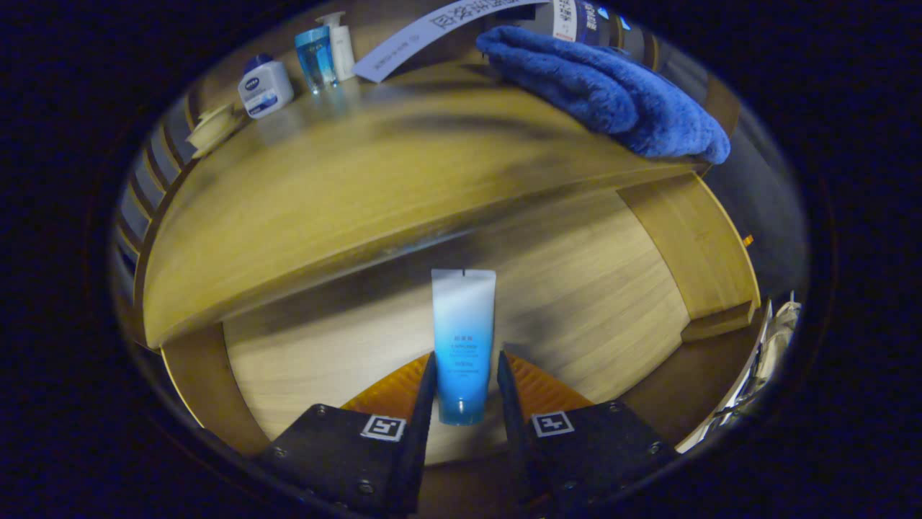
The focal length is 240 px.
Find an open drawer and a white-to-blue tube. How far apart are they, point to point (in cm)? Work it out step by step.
Open drawer: at (576, 288), depth ≈ 17.9 cm
White-to-blue tube: at (463, 344), depth ≈ 14.1 cm
Difference across the image ≈ 9.9 cm
Depth difference = 17.9 − 14.1 = 3.8 cm
Distance = √(difference across the image² + depth difference²) = √(9.9² + 3.8²) = 10.6 cm
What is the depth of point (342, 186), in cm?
7.0
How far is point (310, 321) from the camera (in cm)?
16.3
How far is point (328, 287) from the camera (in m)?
0.175
